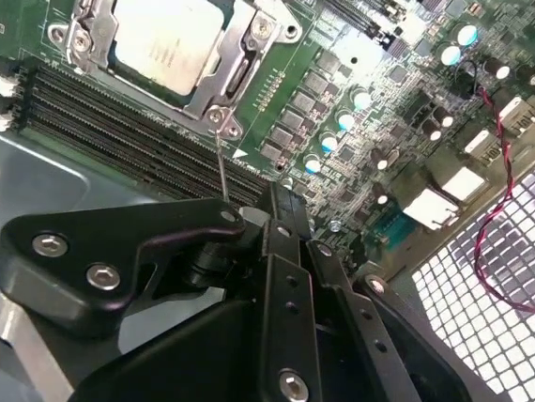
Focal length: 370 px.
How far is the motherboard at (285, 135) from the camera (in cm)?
19.1
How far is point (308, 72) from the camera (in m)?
0.179
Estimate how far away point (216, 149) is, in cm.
20.6
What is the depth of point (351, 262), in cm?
24.6
